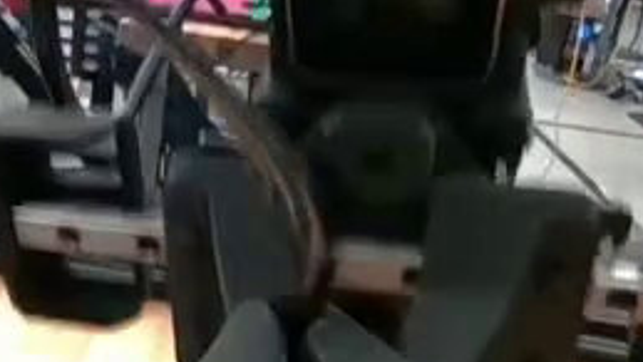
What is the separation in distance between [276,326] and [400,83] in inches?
3.82

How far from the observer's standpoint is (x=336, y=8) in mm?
176

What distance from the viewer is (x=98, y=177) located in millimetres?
189

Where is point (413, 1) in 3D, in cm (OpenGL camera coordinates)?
(1.8, 3.7, -17.3)

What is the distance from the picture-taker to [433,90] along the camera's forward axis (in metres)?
0.186

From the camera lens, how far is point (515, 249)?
0.158 metres

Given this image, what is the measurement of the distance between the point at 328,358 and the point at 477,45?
105 mm

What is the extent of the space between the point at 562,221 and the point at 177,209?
7.4cm

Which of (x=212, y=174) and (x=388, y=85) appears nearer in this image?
(x=212, y=174)

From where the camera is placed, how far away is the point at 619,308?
0.581 feet

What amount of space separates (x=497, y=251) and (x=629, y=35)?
547.1 cm

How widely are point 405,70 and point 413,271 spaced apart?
0.044 m

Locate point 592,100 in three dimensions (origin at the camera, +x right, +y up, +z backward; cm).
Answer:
(162.2, 48.3, -526.1)

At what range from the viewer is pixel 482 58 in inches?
7.08

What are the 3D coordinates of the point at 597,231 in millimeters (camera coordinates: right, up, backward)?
(51, -10, -162)

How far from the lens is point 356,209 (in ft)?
0.593

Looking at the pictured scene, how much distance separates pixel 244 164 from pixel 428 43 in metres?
0.048

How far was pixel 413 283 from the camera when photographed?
0.582 feet

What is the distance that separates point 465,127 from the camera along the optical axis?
18.7cm
